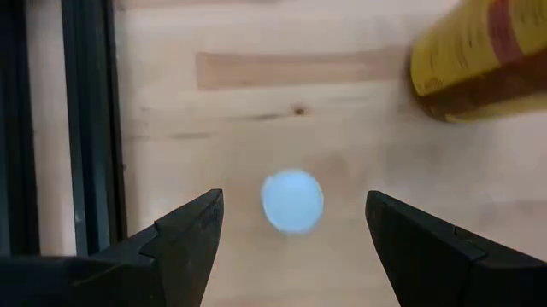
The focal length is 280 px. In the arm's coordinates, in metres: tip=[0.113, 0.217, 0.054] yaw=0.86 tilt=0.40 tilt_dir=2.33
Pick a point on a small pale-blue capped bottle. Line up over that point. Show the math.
Small pale-blue capped bottle: at (291, 201)
Where the gripper would land: (298, 201)
Error right in the picture ≈ -0.003 m
Error up in the picture ≈ 0.000 m
Picture right, in the arm's axes = (cos(yaw), sin(yaw)) = (cos(0.86), sin(0.86)) = (0.652, 0.758)
Picture up, in the arm's axes = (-sin(yaw), cos(yaw)) = (-0.758, 0.652)
Move = error right × picture right + error up × picture up = -0.003 × (0.652, 0.758) + 0.000 × (-0.758, 0.652) = (-0.002, -0.002) m
Goal = tip + move = (0.113, 0.217) + (-0.002, -0.002) = (0.111, 0.215) m
Distance to move = √((-0.002)² + (-0.002)²) = 0.003 m
Lined up to begin with (within 0.02 m)? 0.003 < 0.02, so yes
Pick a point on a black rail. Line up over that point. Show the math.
Black rail: at (90, 127)
Where the gripper would land: (298, 201)
Error right in the picture ≈ -0.112 m
Error up in the picture ≈ 0.037 m
Picture right, in the arm's axes = (cos(yaw), sin(yaw)) = (cos(0.86), sin(0.86)) = (0.652, 0.758)
Picture up, in the arm's axes = (-sin(yaw), cos(yaw)) = (-0.758, 0.652)
Move = error right × picture right + error up × picture up = -0.112 × (0.652, 0.758) + 0.037 × (-0.758, 0.652) = (-0.101, -0.061) m
Goal = tip + move = (0.113, 0.217) + (-0.101, -0.061) = (0.012, 0.156) m
Distance to move = √((-0.101)² + (-0.061)²) = 0.118 m
Lined up to begin with (within 0.02 m)? 0.118 ≥ 0.02, so no
